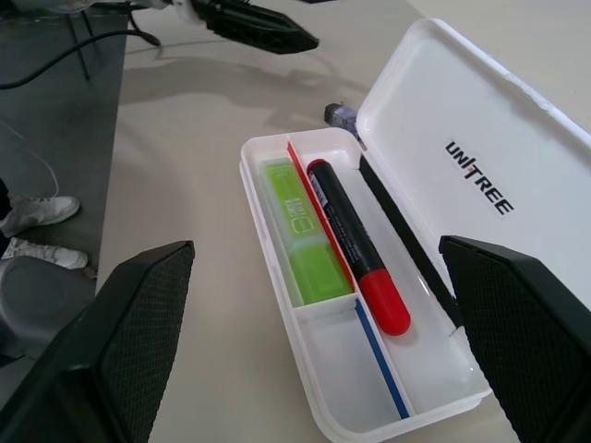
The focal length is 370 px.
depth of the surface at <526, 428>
Approximately 6.7 cm.
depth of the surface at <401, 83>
Approximately 23.9 cm.
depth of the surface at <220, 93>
Approximately 32.7 cm.
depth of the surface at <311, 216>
Approximately 21.7 cm.
